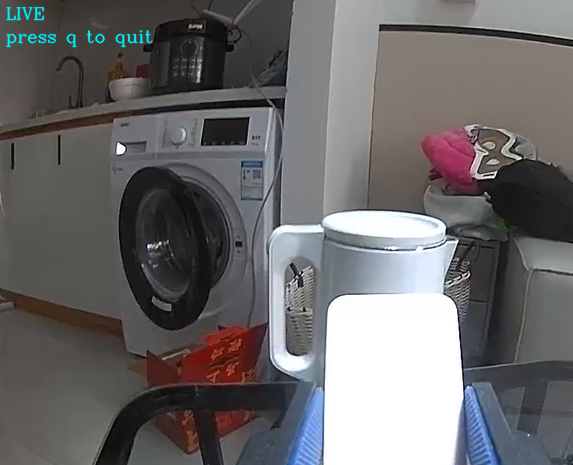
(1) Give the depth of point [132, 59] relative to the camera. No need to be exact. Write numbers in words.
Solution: Two hundred five centimetres.
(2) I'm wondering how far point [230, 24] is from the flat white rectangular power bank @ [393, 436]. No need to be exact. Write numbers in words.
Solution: One hundred fifty-seven centimetres.
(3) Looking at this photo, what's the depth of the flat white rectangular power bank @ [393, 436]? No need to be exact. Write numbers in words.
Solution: Ten centimetres.
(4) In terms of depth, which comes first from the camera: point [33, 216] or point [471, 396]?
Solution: Point [471, 396].
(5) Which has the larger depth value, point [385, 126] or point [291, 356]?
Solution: Point [385, 126].
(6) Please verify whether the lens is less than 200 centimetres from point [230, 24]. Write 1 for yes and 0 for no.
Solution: 1
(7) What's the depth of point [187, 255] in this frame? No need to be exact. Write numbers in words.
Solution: One hundred thirty-five centimetres.
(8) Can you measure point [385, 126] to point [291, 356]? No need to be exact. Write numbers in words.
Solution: One hundred thirty-one centimetres.
